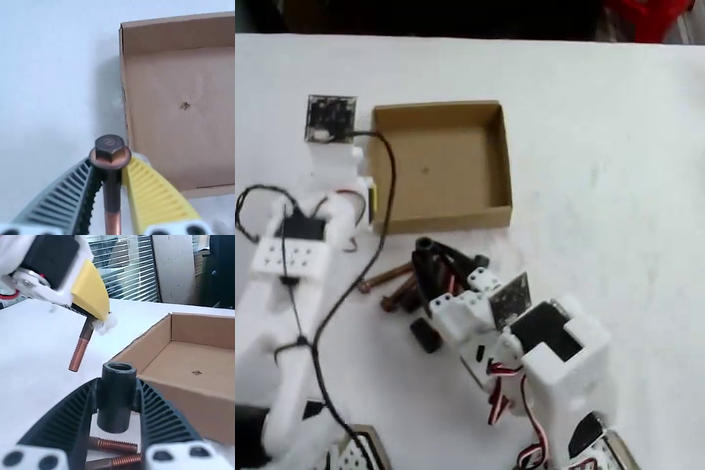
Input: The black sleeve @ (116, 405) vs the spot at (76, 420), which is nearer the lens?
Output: the spot at (76, 420)
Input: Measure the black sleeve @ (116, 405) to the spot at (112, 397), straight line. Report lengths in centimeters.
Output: approx. 0.5 cm
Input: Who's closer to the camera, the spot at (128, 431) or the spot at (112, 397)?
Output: the spot at (112, 397)
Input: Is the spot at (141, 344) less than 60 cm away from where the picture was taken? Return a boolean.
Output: true
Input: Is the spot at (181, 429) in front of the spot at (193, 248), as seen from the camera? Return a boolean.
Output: true
